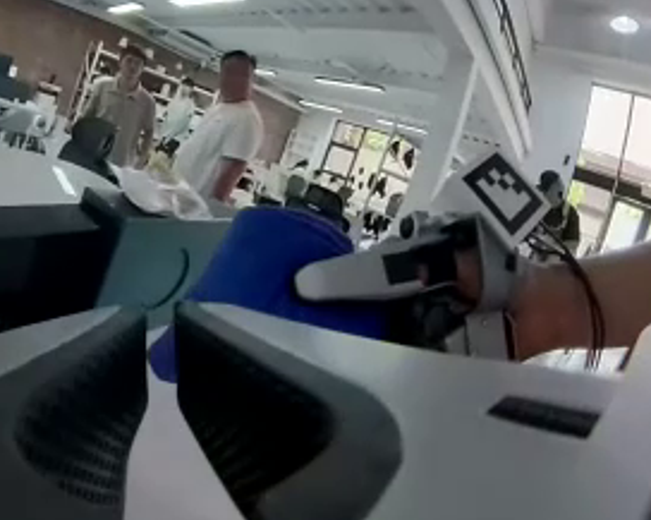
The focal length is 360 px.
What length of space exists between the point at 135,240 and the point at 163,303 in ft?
0.42

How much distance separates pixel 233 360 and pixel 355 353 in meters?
0.03

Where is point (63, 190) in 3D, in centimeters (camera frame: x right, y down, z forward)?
(-53.1, -11.6, 61.3)

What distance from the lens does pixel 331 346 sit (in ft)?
0.32

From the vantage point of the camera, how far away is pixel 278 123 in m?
4.75

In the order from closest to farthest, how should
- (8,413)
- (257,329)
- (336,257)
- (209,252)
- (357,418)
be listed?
(8,413) < (357,418) < (257,329) < (336,257) < (209,252)

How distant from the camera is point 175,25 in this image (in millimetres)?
3600

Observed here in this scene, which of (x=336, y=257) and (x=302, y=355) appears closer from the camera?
(x=302, y=355)

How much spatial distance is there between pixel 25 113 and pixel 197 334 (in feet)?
11.84

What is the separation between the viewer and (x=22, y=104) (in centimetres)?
228.8

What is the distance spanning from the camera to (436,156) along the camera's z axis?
131.49 inches

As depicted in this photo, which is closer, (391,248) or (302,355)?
(302,355)

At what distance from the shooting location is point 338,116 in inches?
186.60

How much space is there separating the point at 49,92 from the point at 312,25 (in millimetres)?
3696

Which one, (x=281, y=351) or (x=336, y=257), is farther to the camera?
(x=336, y=257)

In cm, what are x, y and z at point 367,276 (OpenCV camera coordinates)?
(2.6, 1.0, 24.6)

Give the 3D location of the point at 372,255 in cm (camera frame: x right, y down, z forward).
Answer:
(2.9, -0.3, 24.8)

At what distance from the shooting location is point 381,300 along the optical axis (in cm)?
25.9

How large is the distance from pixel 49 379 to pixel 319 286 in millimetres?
187

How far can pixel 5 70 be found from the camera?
2.17 m

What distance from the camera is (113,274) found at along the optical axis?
0.29 meters

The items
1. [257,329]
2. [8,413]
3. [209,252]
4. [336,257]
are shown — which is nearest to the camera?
[8,413]

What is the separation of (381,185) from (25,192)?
3797 mm
